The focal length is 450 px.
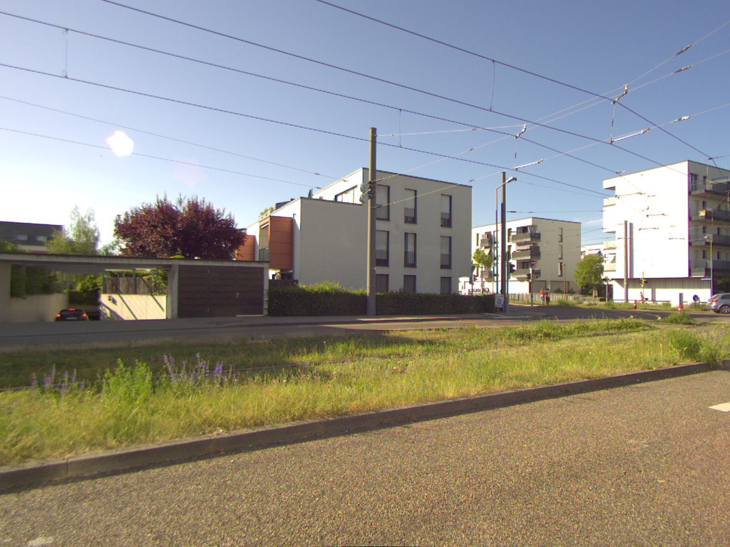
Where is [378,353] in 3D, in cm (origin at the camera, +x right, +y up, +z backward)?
(30, -167, -968)

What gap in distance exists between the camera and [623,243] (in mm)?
58063

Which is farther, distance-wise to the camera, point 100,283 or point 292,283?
point 100,283

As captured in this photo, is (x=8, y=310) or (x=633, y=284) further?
(x=633, y=284)

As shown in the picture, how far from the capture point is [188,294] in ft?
68.1

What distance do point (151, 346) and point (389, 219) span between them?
21.6 metres

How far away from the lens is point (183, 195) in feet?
90.8

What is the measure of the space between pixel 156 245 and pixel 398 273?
15.5m

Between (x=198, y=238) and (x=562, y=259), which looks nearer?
(x=198, y=238)

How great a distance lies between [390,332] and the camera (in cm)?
1362

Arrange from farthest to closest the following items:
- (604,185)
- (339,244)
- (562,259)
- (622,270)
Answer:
(562,259), (604,185), (622,270), (339,244)

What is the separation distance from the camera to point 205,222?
1133 inches

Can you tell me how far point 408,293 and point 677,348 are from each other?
58.9ft

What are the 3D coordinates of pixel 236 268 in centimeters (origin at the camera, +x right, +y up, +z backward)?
(-612, 25, -2165)

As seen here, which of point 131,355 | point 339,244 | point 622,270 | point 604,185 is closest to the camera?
point 131,355

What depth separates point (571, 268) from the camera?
78.6 m

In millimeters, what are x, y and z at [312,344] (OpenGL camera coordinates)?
(-1243, -1621, -10739)

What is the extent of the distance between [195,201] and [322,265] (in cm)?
901

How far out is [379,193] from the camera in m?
30.1

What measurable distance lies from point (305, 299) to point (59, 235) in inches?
1632

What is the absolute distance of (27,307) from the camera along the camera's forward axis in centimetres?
2363

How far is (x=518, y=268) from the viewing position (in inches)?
2947

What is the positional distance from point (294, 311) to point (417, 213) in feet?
42.1
